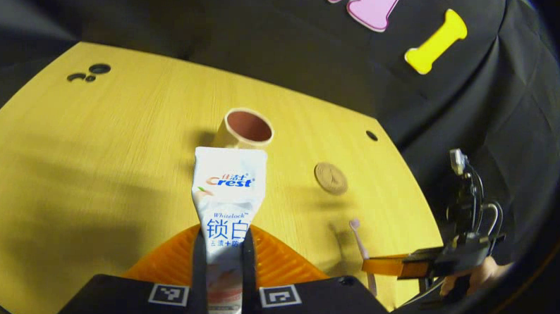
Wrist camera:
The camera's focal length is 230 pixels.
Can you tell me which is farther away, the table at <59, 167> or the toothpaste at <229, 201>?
Probably the table.
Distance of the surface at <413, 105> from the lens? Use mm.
Its depth is about 782 mm.
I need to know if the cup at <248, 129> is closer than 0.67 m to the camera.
yes
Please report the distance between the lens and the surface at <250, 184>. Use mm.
Approximately 139 mm.
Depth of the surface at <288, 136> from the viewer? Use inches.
Approximately 20 in.
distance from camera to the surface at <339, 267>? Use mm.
I'd say 332 mm.
